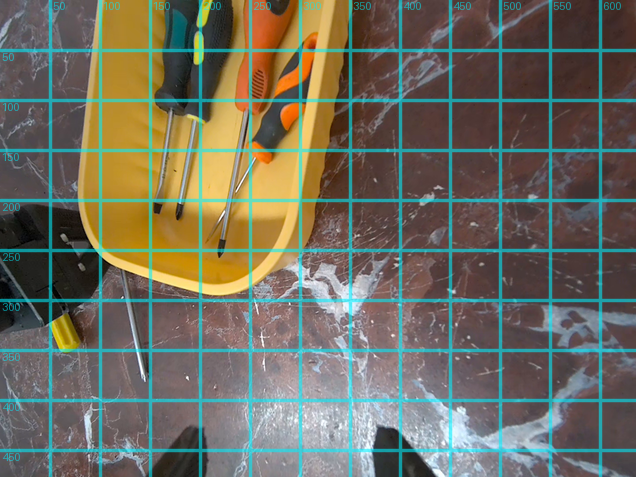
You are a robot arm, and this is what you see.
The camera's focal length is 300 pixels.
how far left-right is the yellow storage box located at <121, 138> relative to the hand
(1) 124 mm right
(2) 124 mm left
2
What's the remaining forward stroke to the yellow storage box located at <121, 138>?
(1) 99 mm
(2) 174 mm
2
